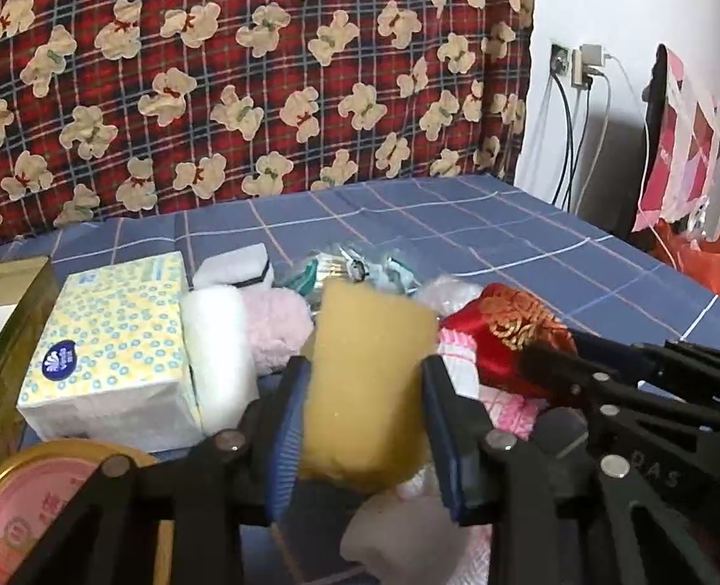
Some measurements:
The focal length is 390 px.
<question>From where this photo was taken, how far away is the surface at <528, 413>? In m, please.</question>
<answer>Depth: 0.165 m.</answer>
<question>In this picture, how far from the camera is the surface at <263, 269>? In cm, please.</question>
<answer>Approximately 27.5 cm.</answer>
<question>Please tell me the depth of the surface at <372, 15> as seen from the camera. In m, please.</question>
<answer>The depth is 0.452 m.</answer>
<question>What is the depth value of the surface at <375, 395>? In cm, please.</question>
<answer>Around 11.3 cm.</answer>
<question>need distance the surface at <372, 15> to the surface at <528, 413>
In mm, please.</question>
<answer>I get 542 mm.</answer>
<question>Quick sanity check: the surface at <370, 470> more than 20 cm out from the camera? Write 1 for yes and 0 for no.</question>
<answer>0</answer>
